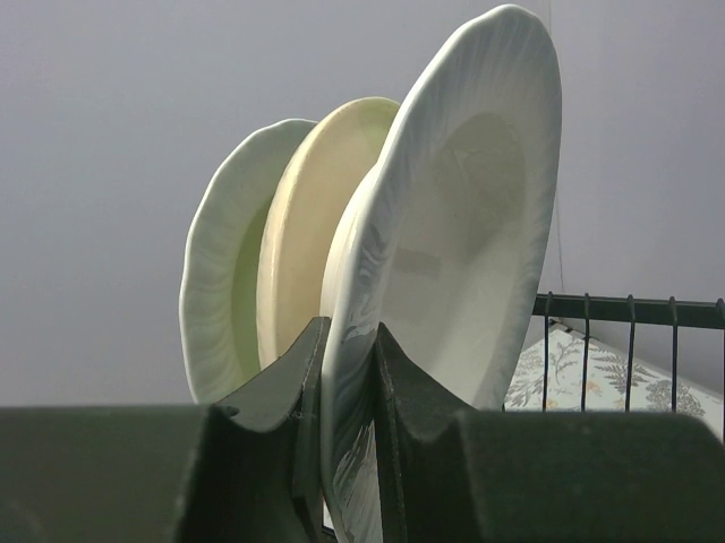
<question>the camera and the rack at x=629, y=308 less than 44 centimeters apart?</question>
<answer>Yes</answer>
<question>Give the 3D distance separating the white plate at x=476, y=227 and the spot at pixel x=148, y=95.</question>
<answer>29.4 centimeters</answer>
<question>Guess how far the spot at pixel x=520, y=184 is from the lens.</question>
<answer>21.1 centimeters</answer>
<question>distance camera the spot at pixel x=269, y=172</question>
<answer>21.9 centimeters</answer>
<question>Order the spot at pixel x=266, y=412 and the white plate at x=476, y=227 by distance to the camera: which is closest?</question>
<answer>The spot at pixel x=266, y=412</answer>
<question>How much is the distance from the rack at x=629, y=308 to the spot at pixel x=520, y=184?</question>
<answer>14.3 centimeters</answer>
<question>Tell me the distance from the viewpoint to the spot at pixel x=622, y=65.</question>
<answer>47.0 centimeters</answer>
